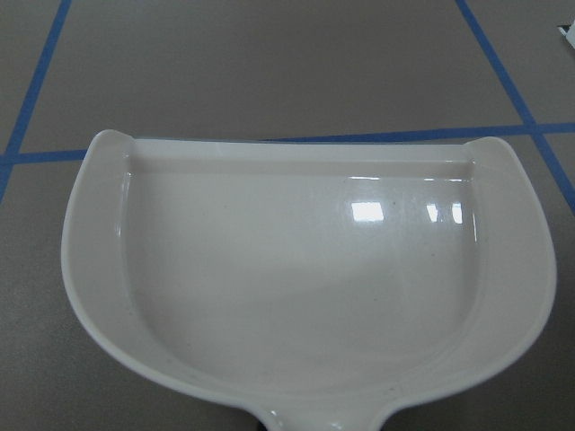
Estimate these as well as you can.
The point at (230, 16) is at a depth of 0.401 m.
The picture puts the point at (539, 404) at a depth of 0.216 m.
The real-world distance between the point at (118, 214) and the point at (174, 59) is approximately 0.173 m.
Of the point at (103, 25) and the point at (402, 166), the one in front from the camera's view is the point at (402, 166).
